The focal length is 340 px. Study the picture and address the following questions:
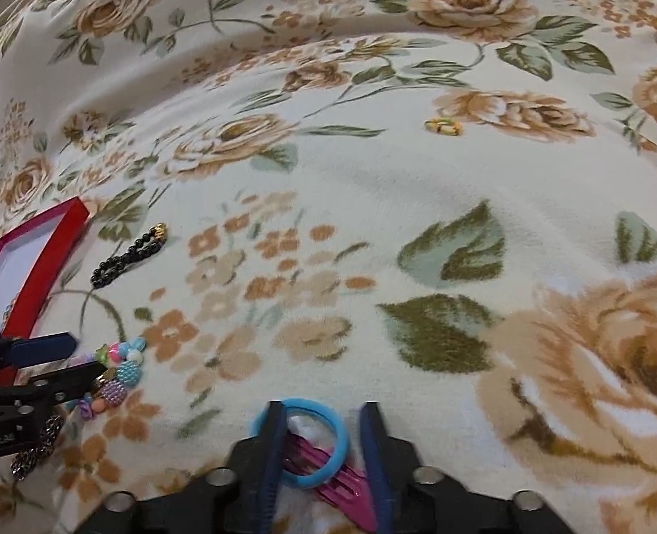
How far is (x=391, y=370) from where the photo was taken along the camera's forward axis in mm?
129

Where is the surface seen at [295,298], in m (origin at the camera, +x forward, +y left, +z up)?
(0.169, 0.016, -0.015)

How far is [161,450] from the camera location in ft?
0.404

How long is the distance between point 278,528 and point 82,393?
134 mm

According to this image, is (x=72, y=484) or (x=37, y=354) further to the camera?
(x=37, y=354)

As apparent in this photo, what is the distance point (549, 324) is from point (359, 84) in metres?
0.328

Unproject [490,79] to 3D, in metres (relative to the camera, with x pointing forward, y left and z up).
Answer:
(0.322, -0.184, 0.224)

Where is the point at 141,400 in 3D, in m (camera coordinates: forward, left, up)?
(0.145, 0.095, -0.064)

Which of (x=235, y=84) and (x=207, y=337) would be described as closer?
(x=207, y=337)

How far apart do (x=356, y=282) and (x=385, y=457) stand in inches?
3.72

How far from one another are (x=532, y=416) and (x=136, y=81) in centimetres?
65.4

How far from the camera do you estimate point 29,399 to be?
0.363 ft

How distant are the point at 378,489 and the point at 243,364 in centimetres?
9.2

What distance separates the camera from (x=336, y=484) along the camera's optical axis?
0.320 feet

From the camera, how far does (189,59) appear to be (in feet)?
1.478

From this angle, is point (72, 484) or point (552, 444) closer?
point (552, 444)

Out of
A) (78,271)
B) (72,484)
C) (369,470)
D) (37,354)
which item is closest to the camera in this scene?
(369,470)

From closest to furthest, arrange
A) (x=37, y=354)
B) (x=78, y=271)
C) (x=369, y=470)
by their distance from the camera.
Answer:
(x=369, y=470) < (x=37, y=354) < (x=78, y=271)

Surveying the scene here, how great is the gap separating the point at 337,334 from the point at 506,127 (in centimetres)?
22.8

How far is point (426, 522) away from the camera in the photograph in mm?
58

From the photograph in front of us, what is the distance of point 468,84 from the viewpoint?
318 millimetres

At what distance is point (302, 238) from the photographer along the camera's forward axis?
19.8 centimetres

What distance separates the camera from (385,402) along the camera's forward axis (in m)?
0.120
